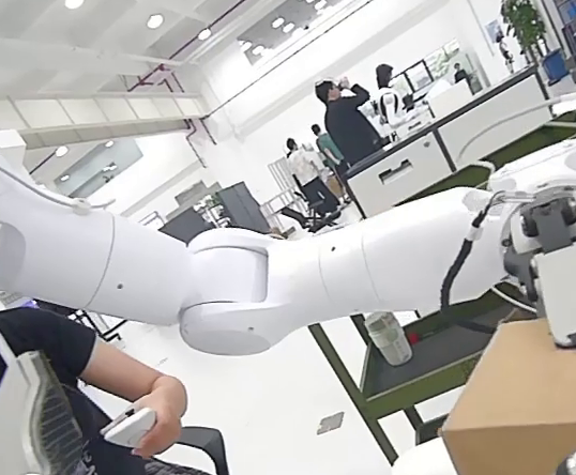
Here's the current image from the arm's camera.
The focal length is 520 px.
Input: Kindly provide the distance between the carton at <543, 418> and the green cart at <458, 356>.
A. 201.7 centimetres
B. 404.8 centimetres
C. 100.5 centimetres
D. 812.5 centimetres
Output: C.
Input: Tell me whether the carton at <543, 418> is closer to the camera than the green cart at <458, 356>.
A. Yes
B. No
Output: A.
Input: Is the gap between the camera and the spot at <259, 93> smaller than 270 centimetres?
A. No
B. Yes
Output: A.
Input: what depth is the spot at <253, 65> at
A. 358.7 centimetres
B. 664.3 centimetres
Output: B.
